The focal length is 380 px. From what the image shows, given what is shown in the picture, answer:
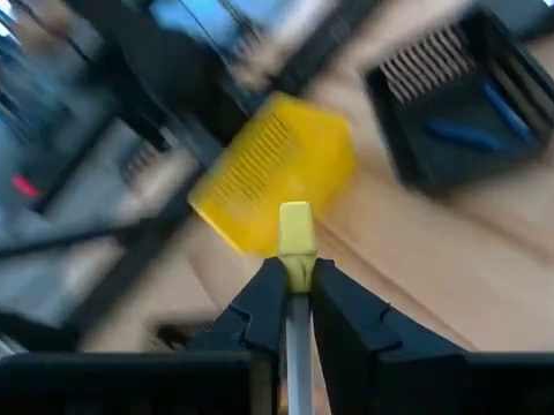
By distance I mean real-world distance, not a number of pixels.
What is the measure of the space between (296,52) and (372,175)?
24.7 cm

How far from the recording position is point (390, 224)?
0.328m

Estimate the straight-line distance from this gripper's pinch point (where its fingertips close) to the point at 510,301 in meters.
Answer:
0.208

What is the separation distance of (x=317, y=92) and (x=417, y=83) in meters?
0.137

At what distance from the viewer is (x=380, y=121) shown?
1.036 ft

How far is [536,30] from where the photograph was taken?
0.329 meters

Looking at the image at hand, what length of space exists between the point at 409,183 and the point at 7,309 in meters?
0.466

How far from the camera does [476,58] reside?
0.347 meters

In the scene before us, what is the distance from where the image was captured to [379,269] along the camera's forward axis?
1.026 ft

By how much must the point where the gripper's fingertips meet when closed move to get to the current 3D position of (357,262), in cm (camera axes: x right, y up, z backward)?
(6.2, -2.8, -21.8)

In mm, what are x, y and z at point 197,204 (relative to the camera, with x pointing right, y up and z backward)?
(-84, 3, -394)

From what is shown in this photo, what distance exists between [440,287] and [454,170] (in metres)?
0.099

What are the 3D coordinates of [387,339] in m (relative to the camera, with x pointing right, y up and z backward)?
(0.018, -0.022, -0.063)

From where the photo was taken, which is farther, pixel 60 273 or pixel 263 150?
pixel 60 273

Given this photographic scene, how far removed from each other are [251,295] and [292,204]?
0.046 m

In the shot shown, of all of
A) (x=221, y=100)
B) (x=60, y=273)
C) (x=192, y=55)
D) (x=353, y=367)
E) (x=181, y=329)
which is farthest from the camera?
(x=60, y=273)

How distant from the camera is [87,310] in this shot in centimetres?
49.9

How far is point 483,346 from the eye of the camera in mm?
246

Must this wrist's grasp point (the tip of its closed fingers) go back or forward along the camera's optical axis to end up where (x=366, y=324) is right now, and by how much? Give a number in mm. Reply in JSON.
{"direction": "back", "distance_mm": 41}

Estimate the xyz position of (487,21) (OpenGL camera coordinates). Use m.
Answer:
(0.172, 0.152, -0.311)

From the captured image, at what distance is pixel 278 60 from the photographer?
1.746 ft

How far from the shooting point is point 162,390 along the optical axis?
1.38 inches

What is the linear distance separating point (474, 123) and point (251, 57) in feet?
1.306

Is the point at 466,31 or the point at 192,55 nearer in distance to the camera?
the point at 466,31

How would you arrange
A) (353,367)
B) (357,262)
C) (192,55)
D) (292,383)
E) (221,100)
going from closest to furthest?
(353,367) → (292,383) → (357,262) → (192,55) → (221,100)

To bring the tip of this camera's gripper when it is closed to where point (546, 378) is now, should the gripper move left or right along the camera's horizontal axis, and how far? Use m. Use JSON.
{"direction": "right", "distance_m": 0.019}

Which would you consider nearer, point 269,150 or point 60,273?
point 269,150
